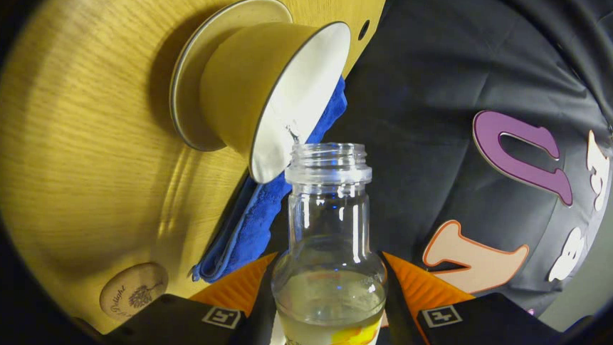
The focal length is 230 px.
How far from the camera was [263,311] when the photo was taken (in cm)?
8.2

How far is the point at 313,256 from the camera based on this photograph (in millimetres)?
104

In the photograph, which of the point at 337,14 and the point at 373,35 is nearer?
the point at 337,14

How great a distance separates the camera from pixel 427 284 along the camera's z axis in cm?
9.2

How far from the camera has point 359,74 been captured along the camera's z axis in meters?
0.52

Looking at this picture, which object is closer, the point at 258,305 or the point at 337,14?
the point at 258,305

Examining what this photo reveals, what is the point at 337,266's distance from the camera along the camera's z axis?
0.334 ft

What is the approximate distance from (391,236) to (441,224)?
125 millimetres

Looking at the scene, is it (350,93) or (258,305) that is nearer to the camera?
(258,305)

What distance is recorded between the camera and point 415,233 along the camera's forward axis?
1.562 feet

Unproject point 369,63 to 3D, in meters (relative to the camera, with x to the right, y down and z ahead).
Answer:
(0.155, -0.314, 0.498)

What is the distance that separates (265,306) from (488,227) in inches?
23.09

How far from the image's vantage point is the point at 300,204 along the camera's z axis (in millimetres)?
105

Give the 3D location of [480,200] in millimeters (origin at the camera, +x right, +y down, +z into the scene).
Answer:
(422, 91, 435)

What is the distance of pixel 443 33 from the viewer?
392 millimetres

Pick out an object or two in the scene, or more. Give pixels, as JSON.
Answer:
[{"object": "water bottle", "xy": [329, 247]}, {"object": "grained wooden table", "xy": [90, 126]}, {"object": "matching saucer", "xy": [190, 73]}]

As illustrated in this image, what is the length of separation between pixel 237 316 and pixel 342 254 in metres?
0.06

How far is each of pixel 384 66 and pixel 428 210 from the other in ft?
1.38
